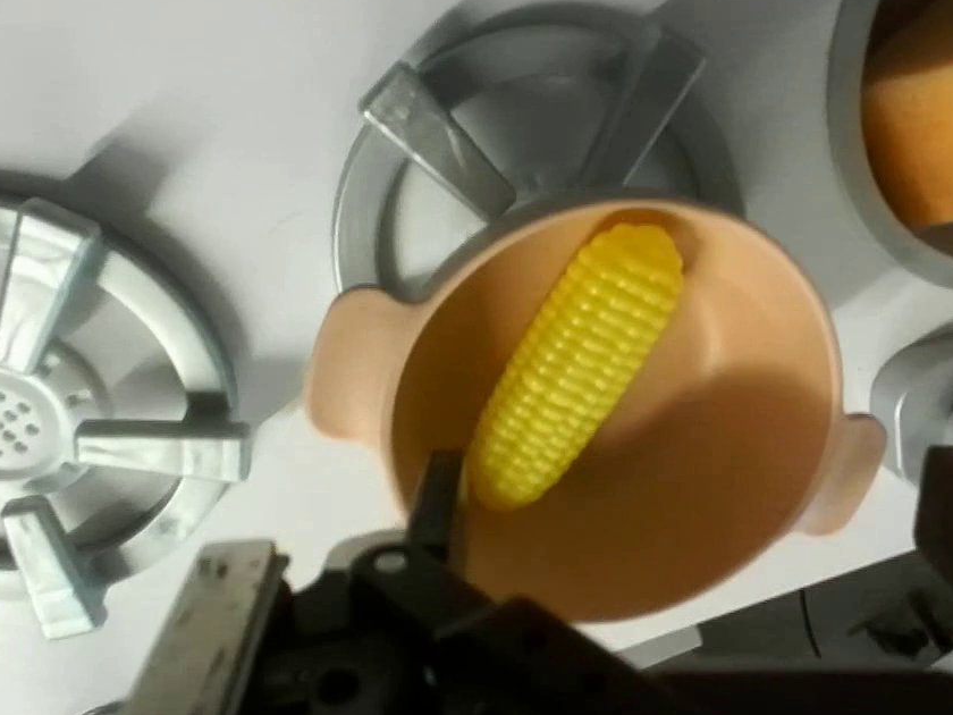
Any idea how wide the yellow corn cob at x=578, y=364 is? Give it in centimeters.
3.1 centimeters.
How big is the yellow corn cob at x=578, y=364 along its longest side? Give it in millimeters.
91 millimeters.
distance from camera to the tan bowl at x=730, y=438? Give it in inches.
9.7 inches.
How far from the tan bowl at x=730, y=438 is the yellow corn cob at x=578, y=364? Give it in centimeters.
5.9 centimeters.
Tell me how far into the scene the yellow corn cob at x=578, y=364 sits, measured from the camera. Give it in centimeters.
21.5 centimeters.
